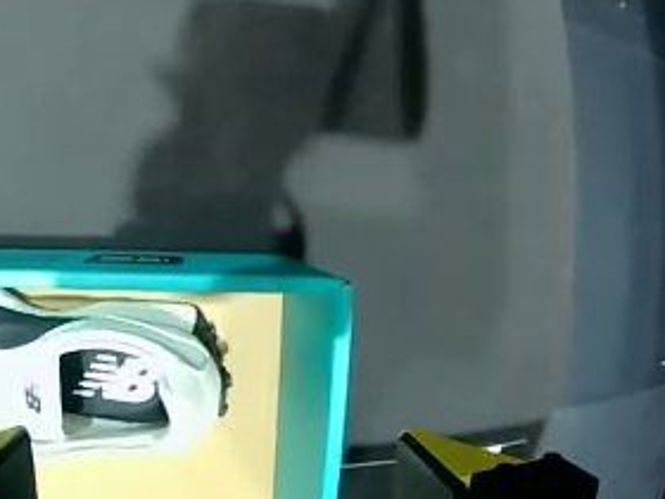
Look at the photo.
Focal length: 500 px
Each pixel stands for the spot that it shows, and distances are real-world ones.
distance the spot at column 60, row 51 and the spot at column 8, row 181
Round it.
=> 11 cm
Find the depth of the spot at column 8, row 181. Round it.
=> 31 cm
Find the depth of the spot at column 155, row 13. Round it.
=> 34 cm
